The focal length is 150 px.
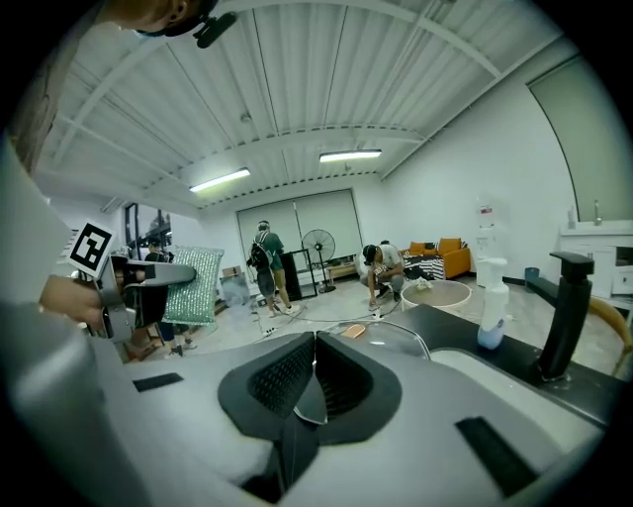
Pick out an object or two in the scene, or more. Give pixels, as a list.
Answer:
- black faucet (564, 318)

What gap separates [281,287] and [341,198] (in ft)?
10.018

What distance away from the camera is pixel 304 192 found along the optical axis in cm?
389.0

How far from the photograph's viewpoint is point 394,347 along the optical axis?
28.1cm

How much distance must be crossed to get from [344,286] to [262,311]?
188.9 centimetres

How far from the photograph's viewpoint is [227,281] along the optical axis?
3.372 m

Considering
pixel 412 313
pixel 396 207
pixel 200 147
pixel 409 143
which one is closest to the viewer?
pixel 412 313

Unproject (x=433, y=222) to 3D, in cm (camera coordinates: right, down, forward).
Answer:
(246.5, -75.7, 261.7)

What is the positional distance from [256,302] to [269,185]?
295.5 cm

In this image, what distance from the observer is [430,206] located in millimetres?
2591

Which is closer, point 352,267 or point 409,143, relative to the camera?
point 409,143

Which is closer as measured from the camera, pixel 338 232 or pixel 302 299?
pixel 302 299

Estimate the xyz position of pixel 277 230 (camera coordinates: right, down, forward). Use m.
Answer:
(-1.105, -0.787, 4.072)

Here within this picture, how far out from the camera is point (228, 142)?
1725 mm

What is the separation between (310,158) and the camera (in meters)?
2.801

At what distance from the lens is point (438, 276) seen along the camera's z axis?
82.07 inches

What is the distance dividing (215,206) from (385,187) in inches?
197.41

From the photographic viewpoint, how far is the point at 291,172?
127.32 inches
